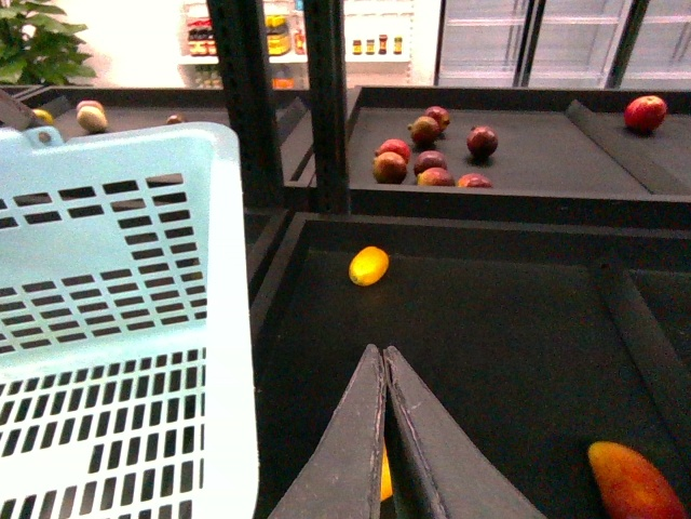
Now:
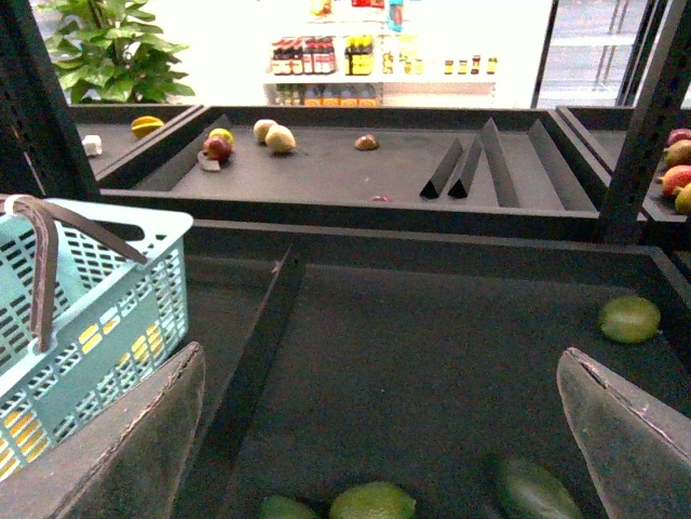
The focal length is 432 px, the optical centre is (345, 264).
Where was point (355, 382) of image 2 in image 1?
hidden
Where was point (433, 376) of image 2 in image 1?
hidden
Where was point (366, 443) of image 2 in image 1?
hidden
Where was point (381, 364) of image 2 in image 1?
hidden
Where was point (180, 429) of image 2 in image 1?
on the gripper
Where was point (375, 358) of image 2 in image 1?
hidden
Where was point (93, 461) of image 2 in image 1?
on the gripper
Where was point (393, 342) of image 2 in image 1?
hidden
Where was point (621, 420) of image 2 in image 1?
on the gripper
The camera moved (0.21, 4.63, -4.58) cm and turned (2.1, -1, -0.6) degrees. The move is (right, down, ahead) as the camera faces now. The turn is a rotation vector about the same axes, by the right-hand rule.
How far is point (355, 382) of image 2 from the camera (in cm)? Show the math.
Match in image 1: hidden, so can't triangulate
Depth ≈ 59.7 cm
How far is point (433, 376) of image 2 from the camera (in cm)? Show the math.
Match in image 1: hidden, so can't triangulate
Depth ≈ 59.9 cm
